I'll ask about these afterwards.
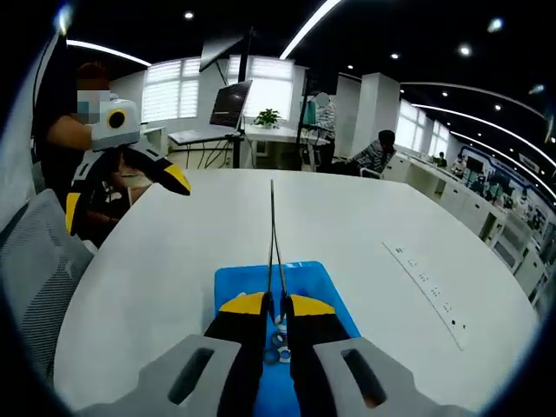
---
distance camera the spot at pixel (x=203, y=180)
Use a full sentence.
From the lens, the spot at pixel (x=203, y=180) is about 0.54 meters away.
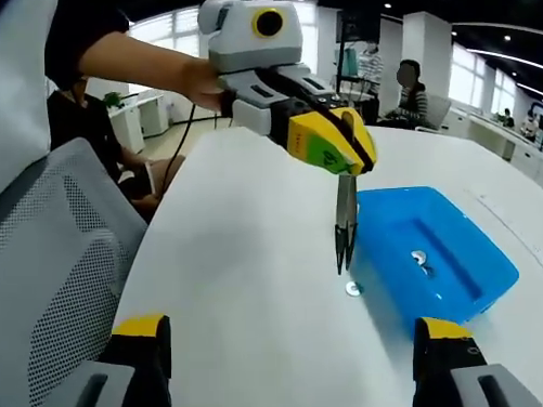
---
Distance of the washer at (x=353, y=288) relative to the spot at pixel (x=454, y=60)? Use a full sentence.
As the crow flies, the spot at pixel (x=454, y=60) to the washer at (x=353, y=288) is 5.77 meters.
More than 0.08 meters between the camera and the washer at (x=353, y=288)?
Yes.
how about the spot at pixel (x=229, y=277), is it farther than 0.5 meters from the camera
No.
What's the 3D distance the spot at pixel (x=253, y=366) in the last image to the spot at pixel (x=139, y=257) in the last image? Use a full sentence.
The straight-line distance between the spot at pixel (x=253, y=366) in the last image and the spot at pixel (x=139, y=257) in the last image is 0.18 meters.
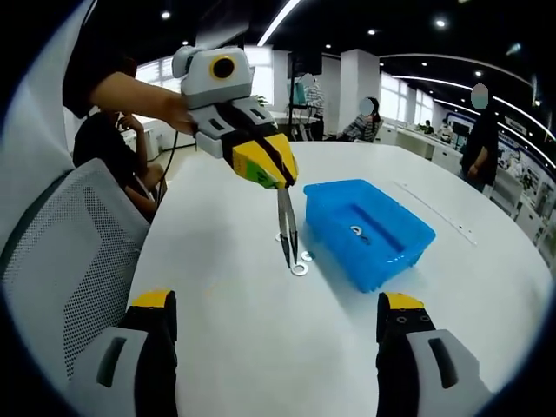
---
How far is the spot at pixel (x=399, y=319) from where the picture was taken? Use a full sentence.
The range from the camera to the spot at pixel (x=399, y=319) is 0.06 meters.
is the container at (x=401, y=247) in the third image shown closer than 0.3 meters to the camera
Yes.
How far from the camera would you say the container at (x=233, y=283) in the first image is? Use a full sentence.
The distance between the lens and the container at (x=233, y=283) in the first image is 0.18 meters.
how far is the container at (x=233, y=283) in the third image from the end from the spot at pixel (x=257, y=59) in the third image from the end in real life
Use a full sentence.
From the spot at pixel (x=257, y=59) in the third image from the end to the container at (x=233, y=283) in the third image from the end it is 4.76 meters.
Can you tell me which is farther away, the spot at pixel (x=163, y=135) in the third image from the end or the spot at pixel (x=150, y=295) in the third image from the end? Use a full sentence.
Comparing the spot at pixel (x=163, y=135) in the third image from the end with the spot at pixel (x=150, y=295) in the third image from the end, the object at greater depth is the spot at pixel (x=163, y=135) in the third image from the end.
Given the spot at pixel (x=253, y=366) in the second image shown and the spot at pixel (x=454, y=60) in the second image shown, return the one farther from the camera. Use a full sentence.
Between the spot at pixel (x=253, y=366) in the second image shown and the spot at pixel (x=454, y=60) in the second image shown, the more distant from the lens is the spot at pixel (x=454, y=60) in the second image shown.
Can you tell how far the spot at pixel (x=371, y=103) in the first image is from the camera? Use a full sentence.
The spot at pixel (x=371, y=103) in the first image has a depth from the camera of 3.24 meters.
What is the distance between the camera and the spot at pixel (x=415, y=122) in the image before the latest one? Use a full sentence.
In camera coordinates, the spot at pixel (x=415, y=122) in the image before the latest one has a depth of 1.76 meters.
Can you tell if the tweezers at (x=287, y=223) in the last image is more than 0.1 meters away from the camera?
Yes.
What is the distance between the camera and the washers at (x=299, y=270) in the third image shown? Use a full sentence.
The z-distance from the camera to the washers at (x=299, y=270) in the third image shown is 0.20 meters.
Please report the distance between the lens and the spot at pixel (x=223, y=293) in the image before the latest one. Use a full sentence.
Looking through the camera, the spot at pixel (x=223, y=293) in the image before the latest one is about 0.19 meters away.
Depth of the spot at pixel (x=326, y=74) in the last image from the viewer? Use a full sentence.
By my estimate, the spot at pixel (x=326, y=74) in the last image is 3.64 meters from the camera.
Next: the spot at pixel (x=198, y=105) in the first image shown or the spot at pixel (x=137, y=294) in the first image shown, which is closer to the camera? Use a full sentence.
The nearer to the camera, of the spot at pixel (x=198, y=105) in the first image shown and the spot at pixel (x=137, y=294) in the first image shown, is the spot at pixel (x=137, y=294) in the first image shown.
